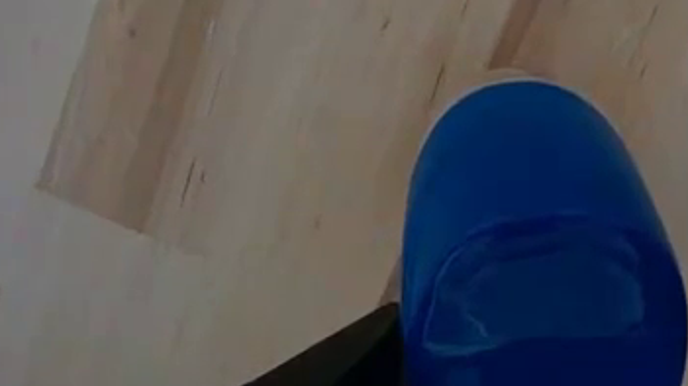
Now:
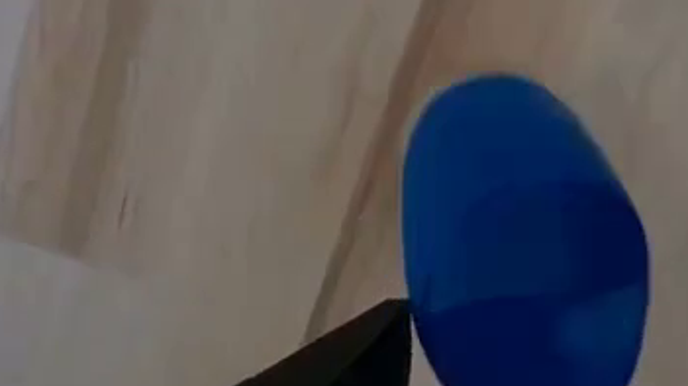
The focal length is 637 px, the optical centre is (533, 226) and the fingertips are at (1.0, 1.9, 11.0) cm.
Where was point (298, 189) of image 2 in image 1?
[371, 174]
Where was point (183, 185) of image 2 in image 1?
[252, 161]
